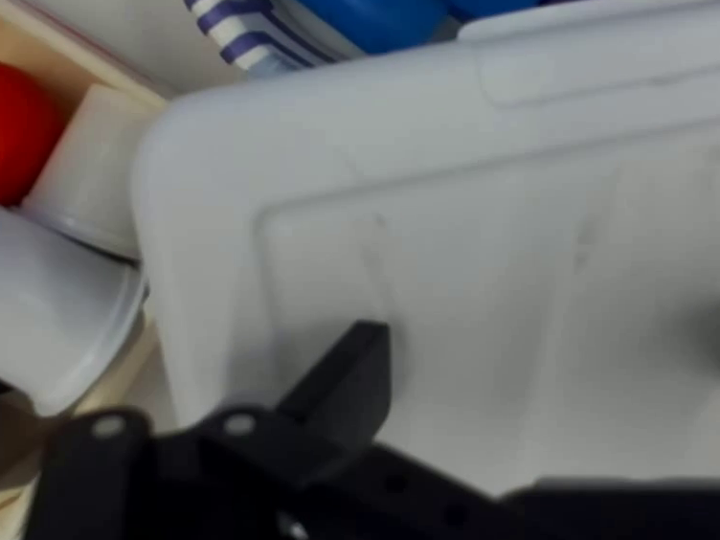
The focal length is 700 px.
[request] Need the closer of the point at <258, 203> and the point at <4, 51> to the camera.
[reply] the point at <258, 203>
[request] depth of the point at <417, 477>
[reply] approx. 8.9 cm
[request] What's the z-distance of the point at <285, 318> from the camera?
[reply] approx. 14.9 cm
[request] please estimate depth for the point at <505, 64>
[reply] approx. 13.5 cm
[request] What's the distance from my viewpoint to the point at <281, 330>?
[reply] approx. 15.0 cm
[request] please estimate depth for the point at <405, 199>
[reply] approx. 14.3 cm
